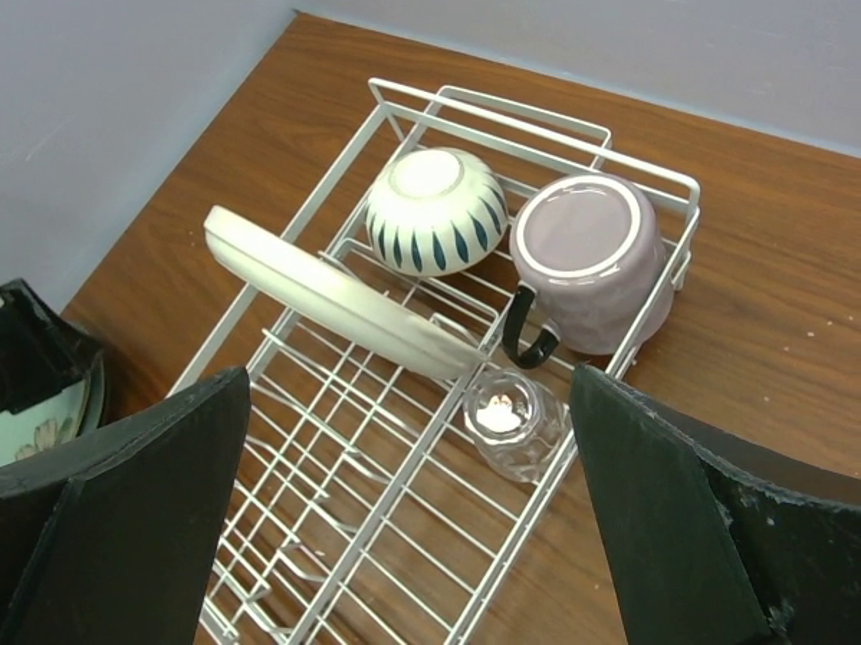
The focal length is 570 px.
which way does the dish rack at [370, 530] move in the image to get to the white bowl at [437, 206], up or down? Up.
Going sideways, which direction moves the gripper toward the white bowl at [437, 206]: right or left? Right.
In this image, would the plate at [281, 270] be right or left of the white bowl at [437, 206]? Left.
